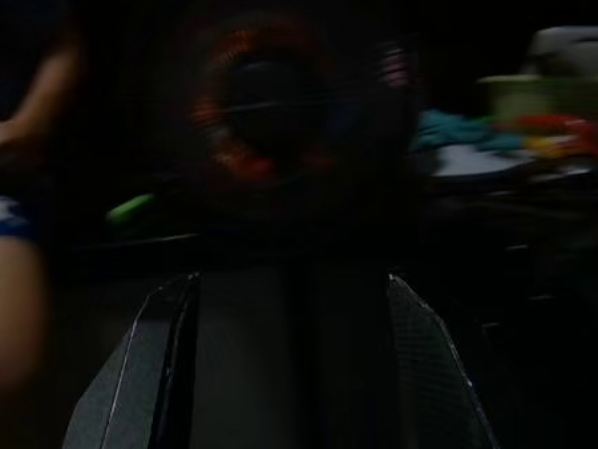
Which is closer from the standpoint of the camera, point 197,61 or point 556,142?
point 197,61

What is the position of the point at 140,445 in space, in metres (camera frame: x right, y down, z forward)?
(-0.020, 0.028, 0.066)

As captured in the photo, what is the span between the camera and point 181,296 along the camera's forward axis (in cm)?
9.7

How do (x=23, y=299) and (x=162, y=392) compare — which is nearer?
(x=162, y=392)

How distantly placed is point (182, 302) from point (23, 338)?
0.48 m

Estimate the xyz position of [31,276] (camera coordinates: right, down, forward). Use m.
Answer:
(-0.299, 0.058, 0.577)

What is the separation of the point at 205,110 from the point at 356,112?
0.17 m

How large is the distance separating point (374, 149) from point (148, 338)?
1.655 ft

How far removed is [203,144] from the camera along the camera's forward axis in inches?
24.16

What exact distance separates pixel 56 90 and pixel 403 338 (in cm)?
80.2

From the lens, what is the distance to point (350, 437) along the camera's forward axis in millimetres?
792

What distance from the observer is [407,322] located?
0.10 metres

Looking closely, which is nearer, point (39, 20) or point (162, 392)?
point (162, 392)

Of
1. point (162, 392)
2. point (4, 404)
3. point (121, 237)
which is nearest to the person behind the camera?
point (162, 392)

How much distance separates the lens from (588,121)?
0.84m

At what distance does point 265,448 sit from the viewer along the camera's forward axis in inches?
32.81

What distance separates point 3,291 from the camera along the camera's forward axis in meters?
0.53

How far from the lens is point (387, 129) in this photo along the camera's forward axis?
1.842ft

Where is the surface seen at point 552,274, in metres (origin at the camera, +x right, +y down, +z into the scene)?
(0.206, 0.040, 0.461)

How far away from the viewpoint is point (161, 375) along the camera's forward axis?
0.250ft

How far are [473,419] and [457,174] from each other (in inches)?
28.30

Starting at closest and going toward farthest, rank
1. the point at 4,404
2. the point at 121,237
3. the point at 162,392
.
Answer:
the point at 162,392
the point at 4,404
the point at 121,237

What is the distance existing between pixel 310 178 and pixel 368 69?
0.419ft
